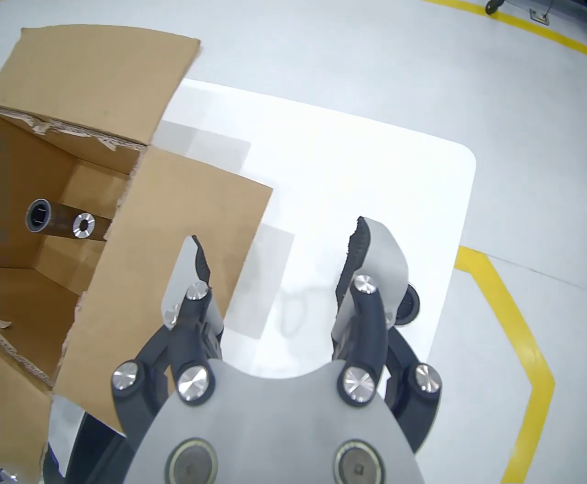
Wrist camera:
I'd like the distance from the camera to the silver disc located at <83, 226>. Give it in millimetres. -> 312 mm
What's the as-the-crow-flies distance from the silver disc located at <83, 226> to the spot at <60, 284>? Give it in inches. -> 5.1 in
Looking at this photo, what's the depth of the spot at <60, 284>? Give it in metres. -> 0.346 m
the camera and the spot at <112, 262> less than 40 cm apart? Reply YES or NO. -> YES
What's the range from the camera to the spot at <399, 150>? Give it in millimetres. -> 323 mm
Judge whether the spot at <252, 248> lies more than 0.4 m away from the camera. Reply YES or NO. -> NO
